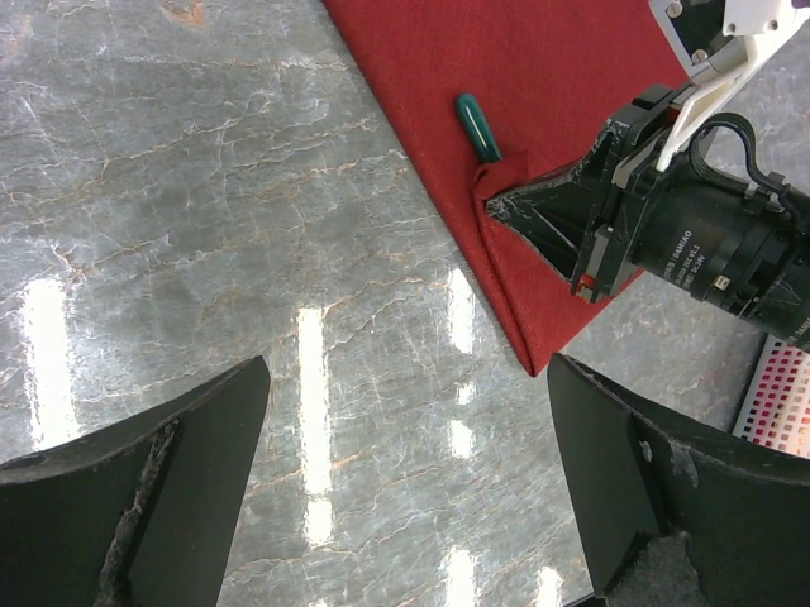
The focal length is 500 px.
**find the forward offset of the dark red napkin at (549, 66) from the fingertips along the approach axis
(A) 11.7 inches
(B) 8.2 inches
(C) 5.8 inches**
(A) 11.7 inches

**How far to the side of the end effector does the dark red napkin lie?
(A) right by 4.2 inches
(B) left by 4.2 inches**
(A) right by 4.2 inches

